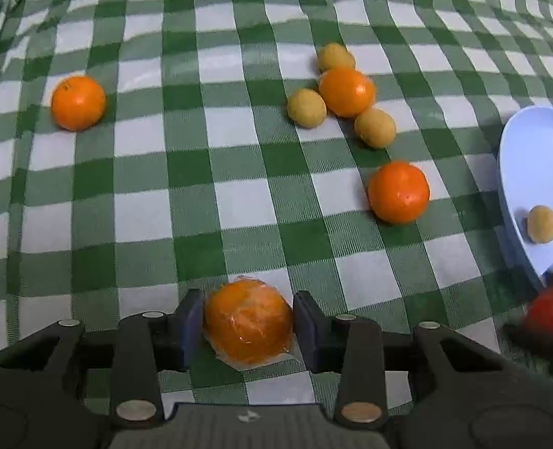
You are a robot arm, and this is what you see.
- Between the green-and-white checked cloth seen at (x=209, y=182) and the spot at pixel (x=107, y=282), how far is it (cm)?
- 8.6 centimetres
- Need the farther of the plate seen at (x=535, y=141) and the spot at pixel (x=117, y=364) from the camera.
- the plate seen at (x=535, y=141)
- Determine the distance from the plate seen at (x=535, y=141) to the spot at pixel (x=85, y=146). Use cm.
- 35.7 centimetres
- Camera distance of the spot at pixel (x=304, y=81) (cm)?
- 27.8 centimetres
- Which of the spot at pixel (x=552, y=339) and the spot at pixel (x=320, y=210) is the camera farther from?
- the spot at pixel (x=320, y=210)
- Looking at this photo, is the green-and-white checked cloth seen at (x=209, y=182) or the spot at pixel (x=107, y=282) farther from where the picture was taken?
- the green-and-white checked cloth seen at (x=209, y=182)
